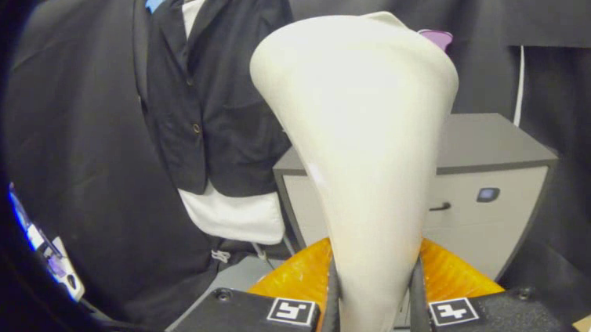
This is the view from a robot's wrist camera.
Input: How far away from the viewer does the point at x=562, y=149 sit, in centimetres? Leave out the unit.
Output: 46.0
Input: Camera-to-dark jacket range, in centimetres? Leave out the unit.
Output: 48.0
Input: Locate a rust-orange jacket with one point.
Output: not visible
